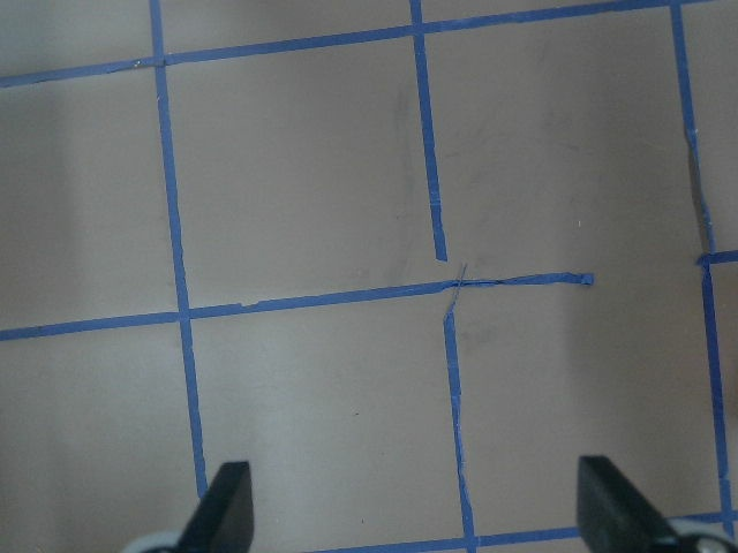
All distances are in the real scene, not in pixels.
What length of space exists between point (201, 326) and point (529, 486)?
0.341m

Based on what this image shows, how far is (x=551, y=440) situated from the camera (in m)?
0.496

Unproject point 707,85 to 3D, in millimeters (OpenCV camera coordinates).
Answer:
(307, -176, 485)

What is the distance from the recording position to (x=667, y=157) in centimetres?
48.8

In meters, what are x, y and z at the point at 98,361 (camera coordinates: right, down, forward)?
(-0.256, 0.078, 0.504)

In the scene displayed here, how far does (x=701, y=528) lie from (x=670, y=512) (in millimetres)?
33

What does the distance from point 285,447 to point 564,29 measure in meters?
0.464

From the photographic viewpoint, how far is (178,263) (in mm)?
500

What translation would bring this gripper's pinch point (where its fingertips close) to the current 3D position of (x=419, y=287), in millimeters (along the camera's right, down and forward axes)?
(33, -49, 335)

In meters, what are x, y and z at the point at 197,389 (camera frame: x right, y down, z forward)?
(-0.162, 0.105, 0.502)

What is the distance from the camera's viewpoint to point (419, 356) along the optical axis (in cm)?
49.7

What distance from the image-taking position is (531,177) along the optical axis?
49.1 cm

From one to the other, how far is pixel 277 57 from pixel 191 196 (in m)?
0.151

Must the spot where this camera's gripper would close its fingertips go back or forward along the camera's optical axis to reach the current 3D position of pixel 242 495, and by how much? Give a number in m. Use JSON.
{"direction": "back", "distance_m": 0.025}

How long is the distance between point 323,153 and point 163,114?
6.06 inches

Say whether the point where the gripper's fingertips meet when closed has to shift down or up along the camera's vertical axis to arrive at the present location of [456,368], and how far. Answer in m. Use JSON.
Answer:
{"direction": "down", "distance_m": 0.025}

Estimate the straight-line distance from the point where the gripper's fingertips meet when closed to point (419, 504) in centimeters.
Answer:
37.4

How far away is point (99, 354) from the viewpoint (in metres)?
0.503

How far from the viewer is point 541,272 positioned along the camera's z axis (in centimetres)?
49.3

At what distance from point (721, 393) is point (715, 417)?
23 mm

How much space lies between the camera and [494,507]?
1.635ft

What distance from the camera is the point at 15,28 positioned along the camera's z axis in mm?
499
